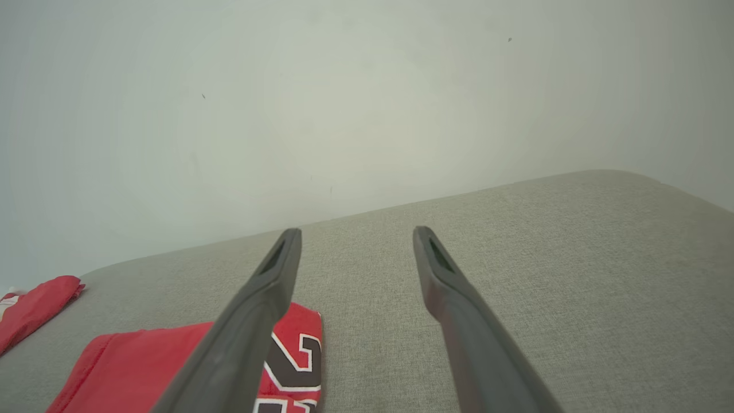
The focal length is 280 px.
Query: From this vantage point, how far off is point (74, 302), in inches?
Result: 16.8 inches
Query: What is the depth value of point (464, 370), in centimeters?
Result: 6.6 centimeters
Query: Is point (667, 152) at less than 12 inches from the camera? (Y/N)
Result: N
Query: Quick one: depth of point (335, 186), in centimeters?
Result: 60.6 centimeters
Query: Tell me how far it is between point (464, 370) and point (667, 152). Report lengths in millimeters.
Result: 752 millimeters
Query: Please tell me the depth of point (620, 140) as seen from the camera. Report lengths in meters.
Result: 0.522 meters
